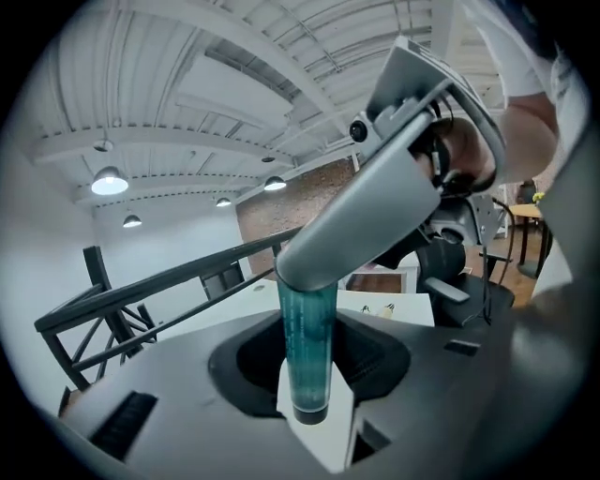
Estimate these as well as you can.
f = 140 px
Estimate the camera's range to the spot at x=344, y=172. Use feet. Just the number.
11.8
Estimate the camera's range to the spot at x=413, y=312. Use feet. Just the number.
1.0
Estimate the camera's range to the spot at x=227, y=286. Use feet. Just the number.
18.6
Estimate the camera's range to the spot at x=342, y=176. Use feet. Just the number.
11.9
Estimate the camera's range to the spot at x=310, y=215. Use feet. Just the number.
14.4
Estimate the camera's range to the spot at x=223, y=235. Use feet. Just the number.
18.7
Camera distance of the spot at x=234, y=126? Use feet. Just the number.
6.9
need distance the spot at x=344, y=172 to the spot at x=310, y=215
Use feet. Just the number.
5.3
